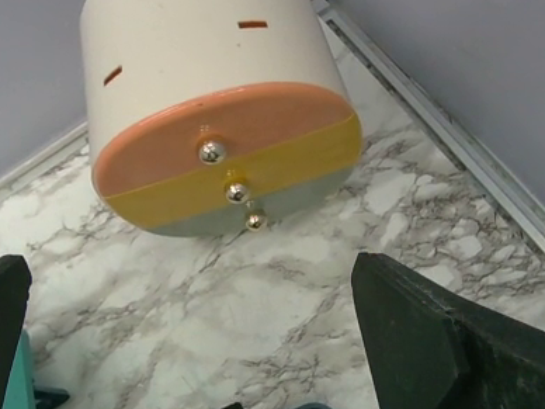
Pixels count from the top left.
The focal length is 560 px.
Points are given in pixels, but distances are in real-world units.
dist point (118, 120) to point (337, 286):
11.4 in
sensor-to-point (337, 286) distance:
22.7 in
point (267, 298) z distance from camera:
23.0 in
